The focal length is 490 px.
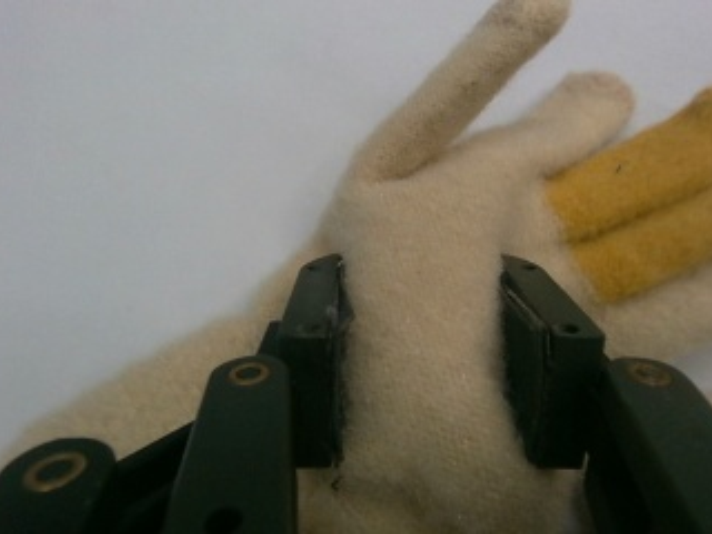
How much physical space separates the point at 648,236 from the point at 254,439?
0.289ft

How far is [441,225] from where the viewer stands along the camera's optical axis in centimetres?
9.2

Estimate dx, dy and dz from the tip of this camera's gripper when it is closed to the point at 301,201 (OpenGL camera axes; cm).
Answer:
(-2.8, 2.5, -2.3)

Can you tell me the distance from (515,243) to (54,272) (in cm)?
11.2

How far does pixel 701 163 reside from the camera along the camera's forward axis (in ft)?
0.325

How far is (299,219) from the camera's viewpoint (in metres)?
0.132

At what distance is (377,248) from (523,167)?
4.0 cm

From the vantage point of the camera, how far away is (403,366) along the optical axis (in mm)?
79

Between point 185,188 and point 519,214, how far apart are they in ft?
0.294

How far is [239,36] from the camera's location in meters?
0.165

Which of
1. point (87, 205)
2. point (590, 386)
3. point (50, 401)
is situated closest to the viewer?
point (590, 386)

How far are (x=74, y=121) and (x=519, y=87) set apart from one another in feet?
0.452

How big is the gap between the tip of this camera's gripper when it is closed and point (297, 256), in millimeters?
31

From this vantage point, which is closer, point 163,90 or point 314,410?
point 314,410

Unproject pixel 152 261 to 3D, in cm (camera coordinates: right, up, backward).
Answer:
(-5.2, 0.1, -12.6)

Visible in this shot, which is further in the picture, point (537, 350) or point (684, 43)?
point (684, 43)

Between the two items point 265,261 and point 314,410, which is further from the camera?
point 265,261

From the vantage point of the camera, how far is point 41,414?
103 mm

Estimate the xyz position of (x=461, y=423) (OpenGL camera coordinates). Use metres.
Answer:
(0.016, -0.024, -0.074)

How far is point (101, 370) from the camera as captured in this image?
11.0 cm

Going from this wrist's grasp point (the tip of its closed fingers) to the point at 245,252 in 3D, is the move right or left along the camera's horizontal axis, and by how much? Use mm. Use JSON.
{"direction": "left", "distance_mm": 42}

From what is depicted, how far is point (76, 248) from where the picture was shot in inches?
5.02

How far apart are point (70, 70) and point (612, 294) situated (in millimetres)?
172

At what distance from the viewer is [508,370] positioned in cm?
8.1

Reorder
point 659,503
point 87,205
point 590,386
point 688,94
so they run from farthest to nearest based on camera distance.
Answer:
point 688,94
point 87,205
point 590,386
point 659,503

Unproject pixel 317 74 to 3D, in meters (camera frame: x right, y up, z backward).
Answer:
(-0.012, 0.062, -0.157)

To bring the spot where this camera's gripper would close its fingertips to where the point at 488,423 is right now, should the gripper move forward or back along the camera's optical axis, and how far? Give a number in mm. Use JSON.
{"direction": "back", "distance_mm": 38}
